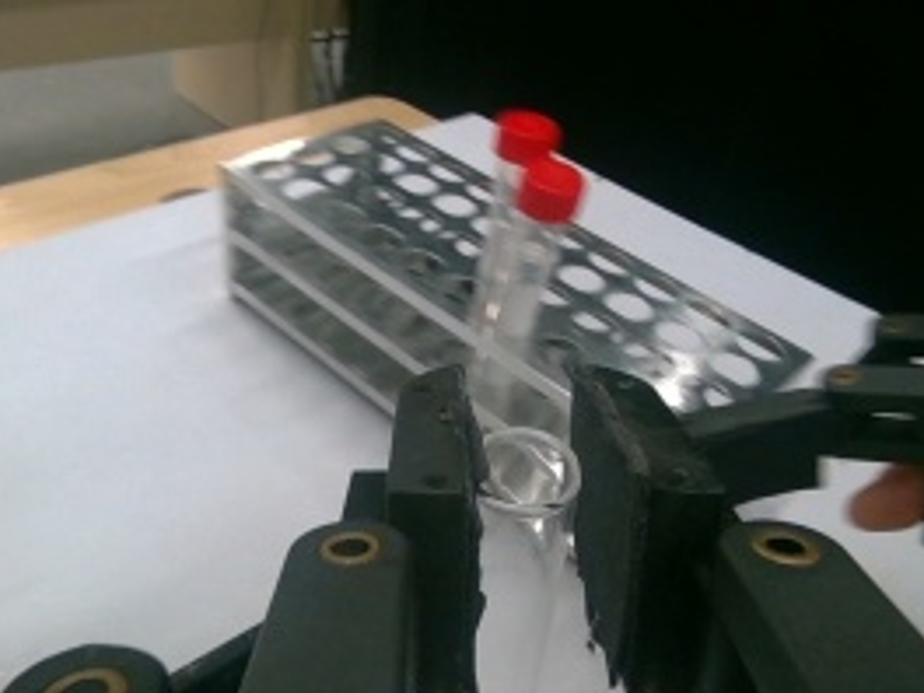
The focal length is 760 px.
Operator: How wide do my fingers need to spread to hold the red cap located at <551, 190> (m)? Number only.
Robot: 0.018
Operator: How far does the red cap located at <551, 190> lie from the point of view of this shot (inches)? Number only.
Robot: 9.0
